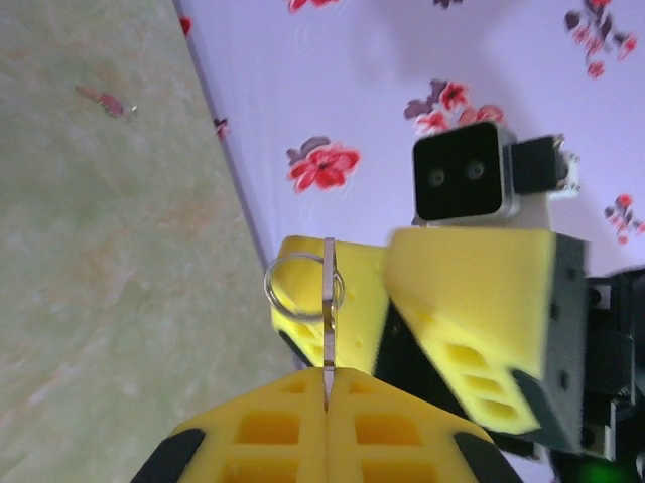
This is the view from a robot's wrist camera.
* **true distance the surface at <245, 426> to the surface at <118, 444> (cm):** 29
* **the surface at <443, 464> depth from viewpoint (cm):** 6
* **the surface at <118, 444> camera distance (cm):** 29
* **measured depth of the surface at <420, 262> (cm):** 9
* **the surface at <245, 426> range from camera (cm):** 7
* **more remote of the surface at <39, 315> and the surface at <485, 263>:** surface at <39, 315>
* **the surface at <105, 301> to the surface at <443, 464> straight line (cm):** 32
